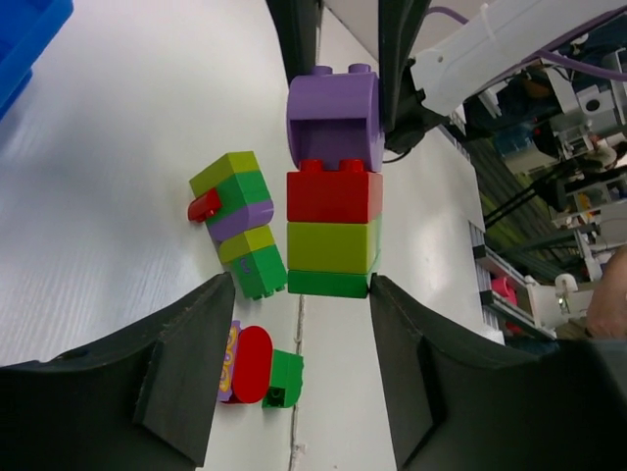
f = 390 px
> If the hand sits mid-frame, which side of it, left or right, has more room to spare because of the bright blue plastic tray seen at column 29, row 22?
right
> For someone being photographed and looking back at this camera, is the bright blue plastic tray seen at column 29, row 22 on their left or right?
right
